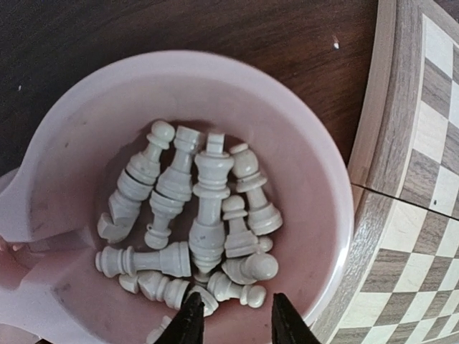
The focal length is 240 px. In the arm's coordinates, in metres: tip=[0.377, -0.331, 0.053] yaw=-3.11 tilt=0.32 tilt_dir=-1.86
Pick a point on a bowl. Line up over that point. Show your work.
Bowl: at (88, 135)
Going straight down, the gripper lands at: (235, 286)
Error right in the image: about -0.059 m
Error up in the image: about 0.071 m
Image right, in the arm's axes = (cos(yaw), sin(yaw)) = (cos(-3.11), sin(-3.11)) = (-1.000, -0.032)
Image up, in the arm's axes = (-sin(yaw), cos(yaw)) = (0.032, -1.000)
Move = error right * image right + error up * image up = -0.059 * (-1.000, -0.032) + 0.071 * (0.032, -1.000) = (0.061, -0.069) m
New position = tip + move = (0.377, -0.331) + (0.061, -0.069) = (0.438, -0.400) m
Length of the move = sqrt(0.061^2 + (-0.069)^2) = 0.092 m
Lined up to begin with (within 0.02 m)? 0.092 >= 0.02, so no
